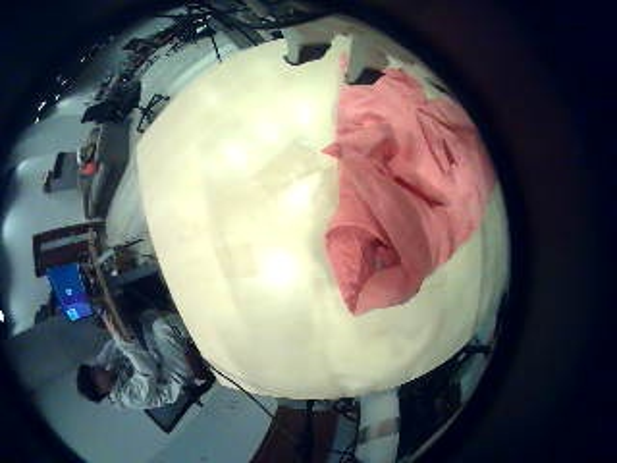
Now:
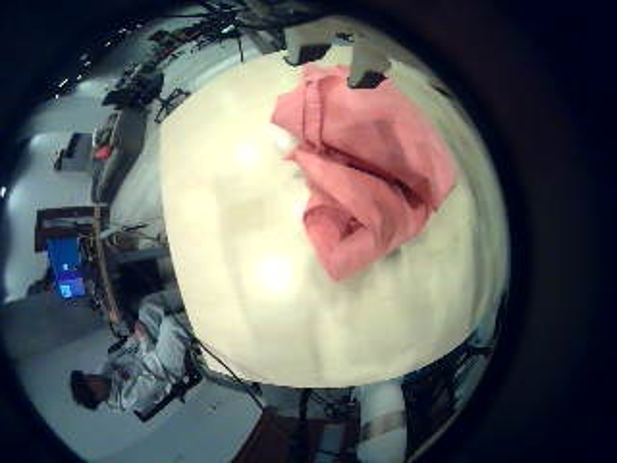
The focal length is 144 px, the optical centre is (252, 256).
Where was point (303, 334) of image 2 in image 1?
[303, 364]
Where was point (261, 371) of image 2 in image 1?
[268, 390]
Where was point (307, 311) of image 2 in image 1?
[305, 348]
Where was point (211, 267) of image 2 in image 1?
[209, 308]
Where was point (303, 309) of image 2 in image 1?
[301, 346]
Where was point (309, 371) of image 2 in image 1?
[311, 390]
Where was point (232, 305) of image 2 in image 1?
[234, 341]
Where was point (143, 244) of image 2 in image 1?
[141, 257]
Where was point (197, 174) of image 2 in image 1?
[179, 213]
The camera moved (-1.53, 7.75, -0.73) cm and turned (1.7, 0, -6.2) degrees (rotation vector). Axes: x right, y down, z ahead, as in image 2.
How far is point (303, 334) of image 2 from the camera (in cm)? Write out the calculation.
Same point in image 1: (303, 364)
Lens distortion: too large to triangulate
Estimated depth ~ 20.7 cm
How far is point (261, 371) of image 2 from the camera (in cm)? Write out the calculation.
Same point in image 1: (268, 390)
Lens distortion: too large to triangulate
Estimated depth ~ 25.5 cm
